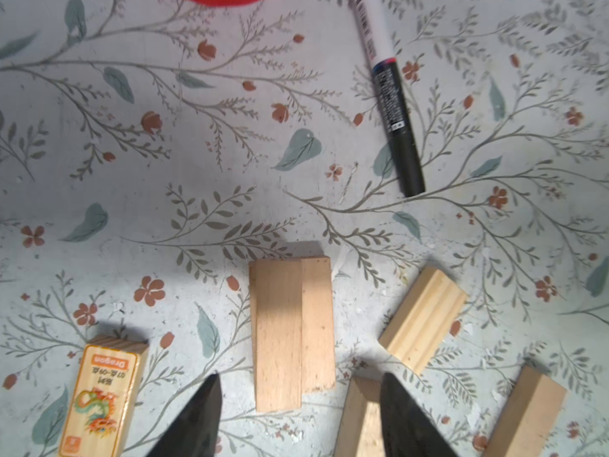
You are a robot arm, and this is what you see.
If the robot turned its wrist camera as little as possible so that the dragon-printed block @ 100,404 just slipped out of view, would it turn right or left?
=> Right
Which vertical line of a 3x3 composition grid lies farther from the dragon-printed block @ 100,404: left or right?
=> Right
